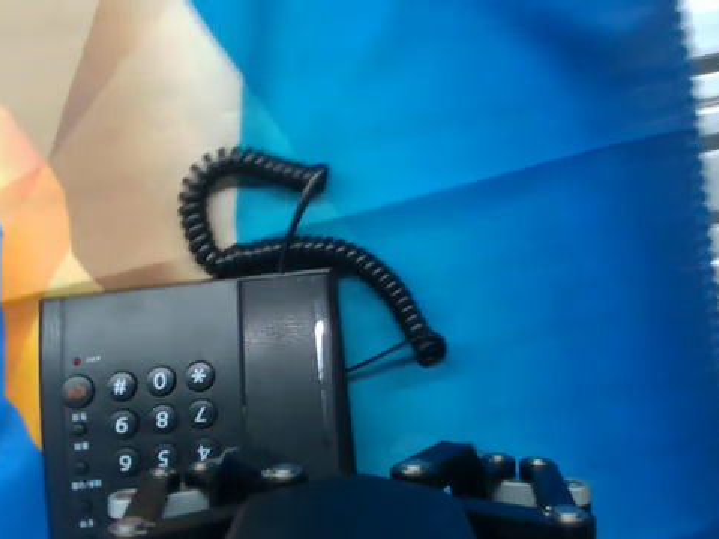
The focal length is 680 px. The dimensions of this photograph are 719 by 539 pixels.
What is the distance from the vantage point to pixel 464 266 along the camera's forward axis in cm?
32.1

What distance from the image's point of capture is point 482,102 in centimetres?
31.9

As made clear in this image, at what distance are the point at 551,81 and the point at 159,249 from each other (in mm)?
201

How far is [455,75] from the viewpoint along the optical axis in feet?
1.044

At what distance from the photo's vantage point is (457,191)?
32.0cm

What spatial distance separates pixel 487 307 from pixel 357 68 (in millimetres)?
128

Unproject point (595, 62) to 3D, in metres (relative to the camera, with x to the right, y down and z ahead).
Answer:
(0.112, -0.098, 0.321)

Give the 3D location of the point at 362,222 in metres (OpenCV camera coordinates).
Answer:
(0.001, -0.022, 0.319)

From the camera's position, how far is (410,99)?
318 mm

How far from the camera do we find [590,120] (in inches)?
12.68

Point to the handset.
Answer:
[294,368]

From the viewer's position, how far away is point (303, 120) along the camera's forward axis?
0.317 m

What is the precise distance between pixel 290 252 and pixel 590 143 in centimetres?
15.1

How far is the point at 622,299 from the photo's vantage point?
12.79 inches

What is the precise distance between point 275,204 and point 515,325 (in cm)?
12.7
